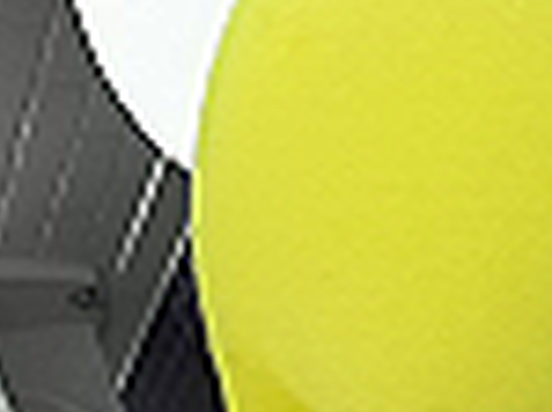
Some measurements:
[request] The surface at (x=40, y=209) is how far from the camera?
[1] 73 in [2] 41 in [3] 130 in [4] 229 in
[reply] [2] 41 in
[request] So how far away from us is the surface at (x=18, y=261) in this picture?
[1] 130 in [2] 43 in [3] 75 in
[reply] [2] 43 in
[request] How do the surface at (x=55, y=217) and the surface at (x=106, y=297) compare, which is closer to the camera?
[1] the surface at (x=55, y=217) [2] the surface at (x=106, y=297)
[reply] [1] the surface at (x=55, y=217)
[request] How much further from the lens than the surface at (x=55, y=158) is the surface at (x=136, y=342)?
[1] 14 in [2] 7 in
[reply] [1] 14 in
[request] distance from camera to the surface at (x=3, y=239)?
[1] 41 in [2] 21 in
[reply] [1] 41 in
